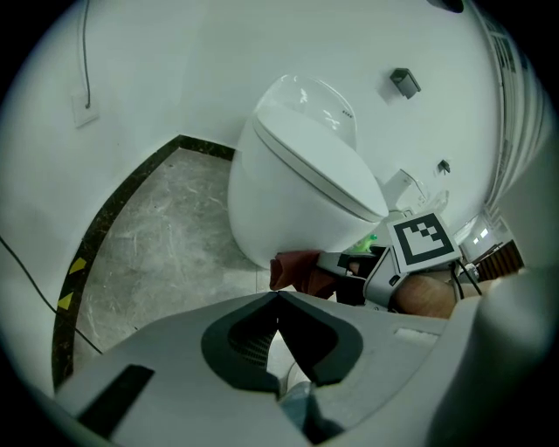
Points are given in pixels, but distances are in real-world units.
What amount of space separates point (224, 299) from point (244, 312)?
15.16 inches

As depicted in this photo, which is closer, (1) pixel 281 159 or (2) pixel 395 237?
(2) pixel 395 237

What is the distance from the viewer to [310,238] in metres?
0.21

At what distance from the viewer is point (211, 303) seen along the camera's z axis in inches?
13.71

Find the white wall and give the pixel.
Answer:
[175,69]

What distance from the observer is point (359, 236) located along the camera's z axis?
0.21 metres

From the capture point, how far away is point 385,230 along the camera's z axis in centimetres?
83.0

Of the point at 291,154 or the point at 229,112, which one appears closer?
the point at 291,154

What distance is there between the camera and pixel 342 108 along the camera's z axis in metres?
0.40

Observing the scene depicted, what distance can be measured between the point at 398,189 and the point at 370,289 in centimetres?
105.2

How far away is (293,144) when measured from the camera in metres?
0.15

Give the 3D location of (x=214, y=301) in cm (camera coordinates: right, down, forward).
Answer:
(-20.0, 24.0, 35.5)

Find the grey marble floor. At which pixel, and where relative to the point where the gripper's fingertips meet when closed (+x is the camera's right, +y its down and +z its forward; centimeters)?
(156, 236), offset (-44.5, -1.3, 26.4)

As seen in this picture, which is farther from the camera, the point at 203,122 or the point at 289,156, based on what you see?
the point at 203,122

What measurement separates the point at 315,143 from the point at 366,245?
0.70 m

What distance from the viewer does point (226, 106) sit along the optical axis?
571 mm

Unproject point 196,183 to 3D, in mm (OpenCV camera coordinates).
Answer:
(-415, -210, 593)

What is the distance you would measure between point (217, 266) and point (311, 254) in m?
0.35

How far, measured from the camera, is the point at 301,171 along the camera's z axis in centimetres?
15.1
